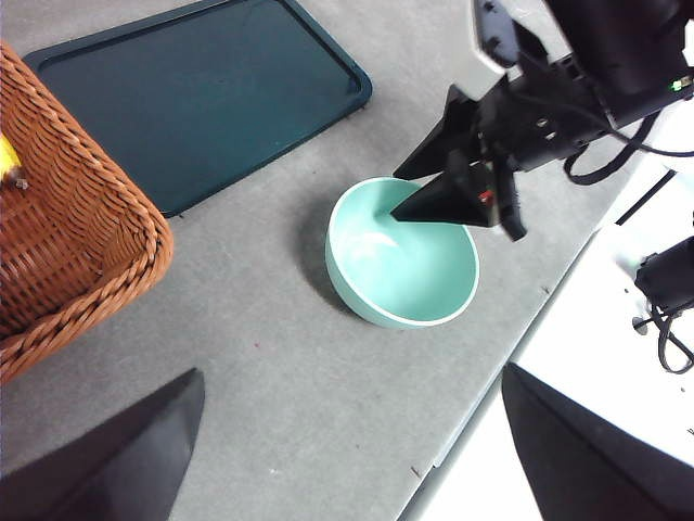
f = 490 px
> On which side, left or right, of the fingers is the basket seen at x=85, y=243? Format: JSON
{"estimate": "left"}
> Looking at the gripper, is the bowl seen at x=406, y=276 off to its left or its right? Format: JSON
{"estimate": "right"}
> How far should the end effector advance along its axis to be level with the bowl (inches)? Format: JSON
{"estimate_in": 10.7}
> How far to go forward till I'm level with the basket (inches)? Format: JSON
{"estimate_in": 7.6}
